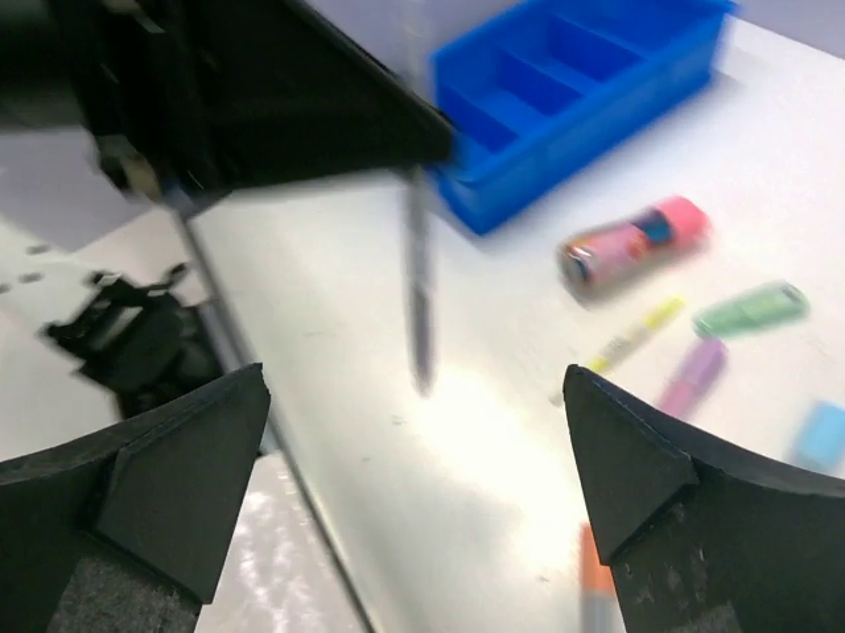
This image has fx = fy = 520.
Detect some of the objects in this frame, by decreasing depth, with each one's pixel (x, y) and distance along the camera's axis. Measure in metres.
- blue plastic bin: [543, 89]; 0.571 m
- bottle with pink cap: [597, 257]; 0.434 m
- yellow marker: [622, 346]; 0.428 m
- green marker: [774, 303]; 0.409 m
- purple marker: [699, 371]; 0.388 m

